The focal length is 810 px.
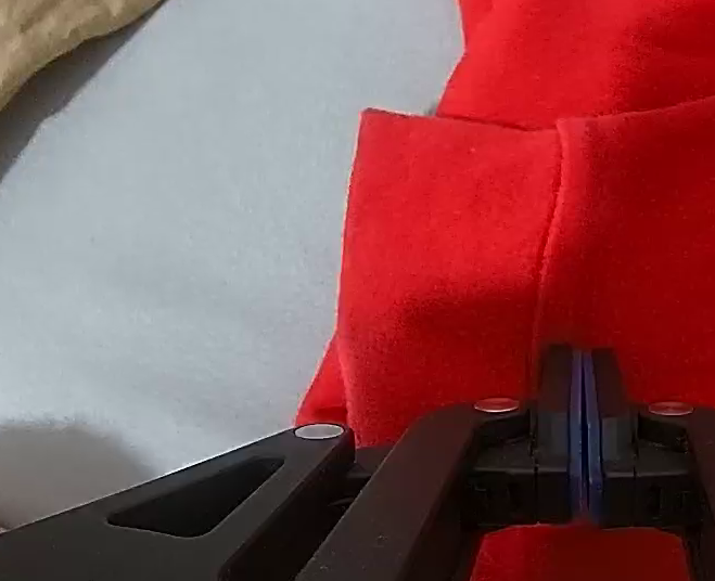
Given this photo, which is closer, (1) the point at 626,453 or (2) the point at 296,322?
(1) the point at 626,453

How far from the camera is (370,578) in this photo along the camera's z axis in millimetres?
70

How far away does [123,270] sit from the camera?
175mm

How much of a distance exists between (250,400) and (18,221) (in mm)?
69

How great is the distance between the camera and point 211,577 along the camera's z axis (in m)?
0.07

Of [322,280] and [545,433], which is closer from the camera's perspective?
[545,433]

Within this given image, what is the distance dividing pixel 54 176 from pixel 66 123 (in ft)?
0.05

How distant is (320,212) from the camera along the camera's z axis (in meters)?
0.18

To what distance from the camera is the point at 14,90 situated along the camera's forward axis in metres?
0.17

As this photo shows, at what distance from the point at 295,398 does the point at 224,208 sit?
0.150 ft

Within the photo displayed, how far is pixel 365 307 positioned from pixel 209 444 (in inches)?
1.78

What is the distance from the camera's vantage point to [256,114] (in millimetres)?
189

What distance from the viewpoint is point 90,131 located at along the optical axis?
18.6 centimetres

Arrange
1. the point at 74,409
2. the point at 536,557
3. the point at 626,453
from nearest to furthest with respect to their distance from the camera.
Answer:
the point at 626,453 → the point at 536,557 → the point at 74,409

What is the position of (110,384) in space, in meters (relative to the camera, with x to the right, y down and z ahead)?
(-0.054, 0.021, 0.167)

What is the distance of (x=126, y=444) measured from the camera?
0.16 metres

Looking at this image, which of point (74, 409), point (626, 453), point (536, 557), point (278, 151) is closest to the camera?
point (626, 453)

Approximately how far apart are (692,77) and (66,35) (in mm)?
151

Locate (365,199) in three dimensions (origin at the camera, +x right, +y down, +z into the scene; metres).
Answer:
(0.001, -0.017, 0.155)

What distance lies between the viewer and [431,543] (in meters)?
0.08

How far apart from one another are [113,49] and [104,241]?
5.1 centimetres

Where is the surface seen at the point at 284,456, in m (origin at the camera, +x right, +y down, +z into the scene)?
(-0.009, 0.020, 0.096)

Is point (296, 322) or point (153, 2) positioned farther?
point (153, 2)
